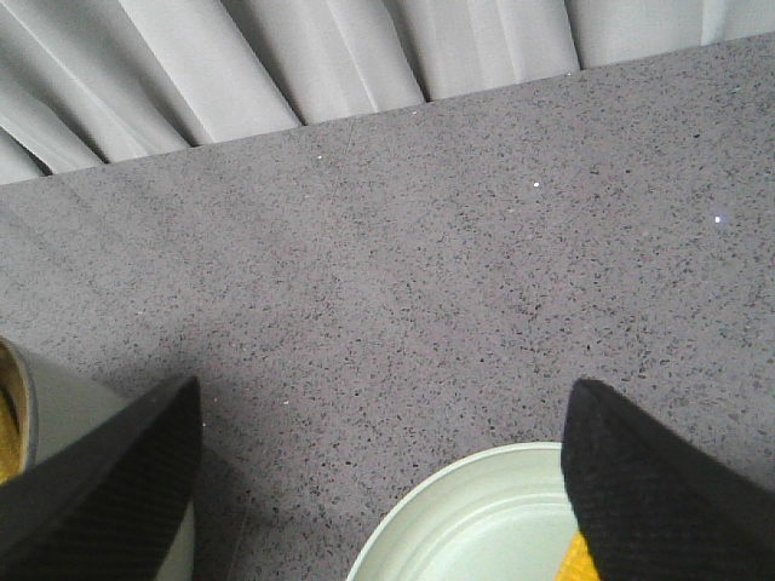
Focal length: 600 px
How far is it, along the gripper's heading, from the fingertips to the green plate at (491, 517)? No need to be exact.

13 centimetres

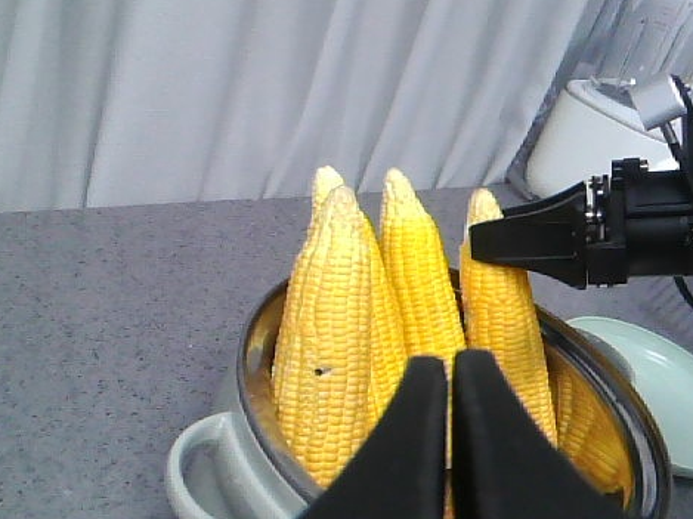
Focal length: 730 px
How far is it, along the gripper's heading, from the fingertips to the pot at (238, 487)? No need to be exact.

15 centimetres

